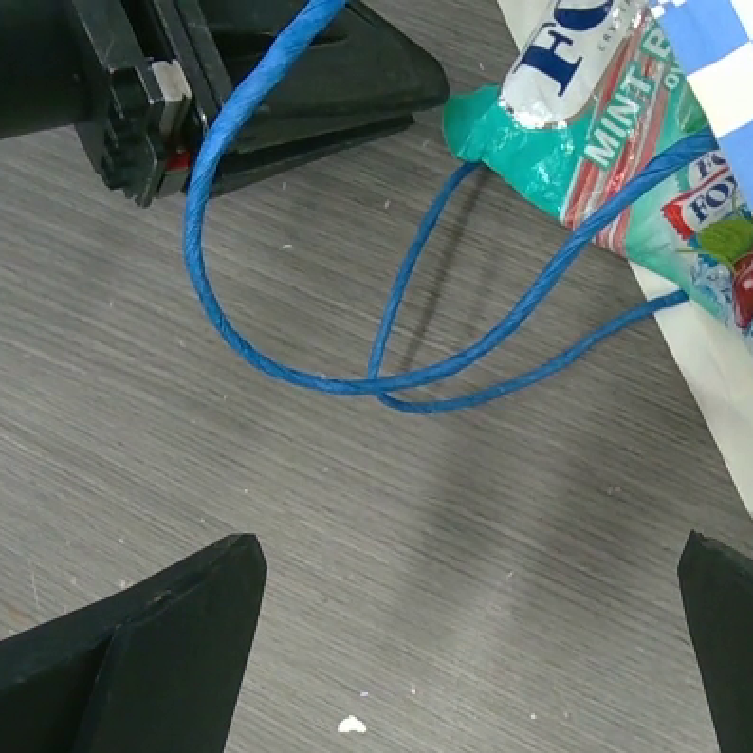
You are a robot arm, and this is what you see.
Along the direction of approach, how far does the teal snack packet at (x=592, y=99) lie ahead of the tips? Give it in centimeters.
about 16.1 cm
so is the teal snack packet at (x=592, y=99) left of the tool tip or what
no
